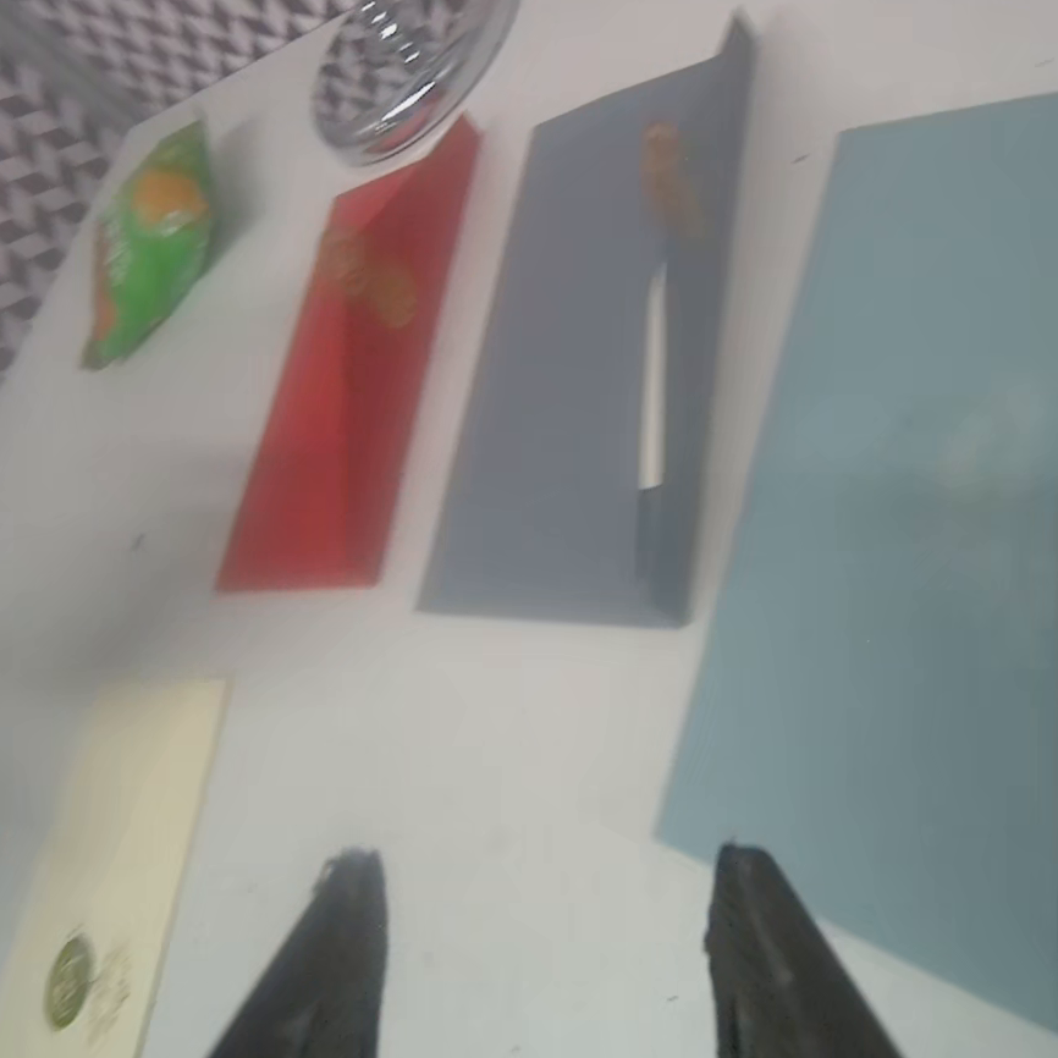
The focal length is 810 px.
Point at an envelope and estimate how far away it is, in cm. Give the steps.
Position in the image: (936, 733)
Edges: (911, 961), (1010, 103)
Apparent size = sqrt((1010 - 911)**2 + (961 - 103)**2) = 864 px
Actual size ~ 21.5 cm
Distance = focal length * actual size / apparent size = 810 * 21.5 / 864 = 20.2 cm
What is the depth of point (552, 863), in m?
0.23
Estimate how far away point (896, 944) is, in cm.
17.4
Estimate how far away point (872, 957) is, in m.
0.18
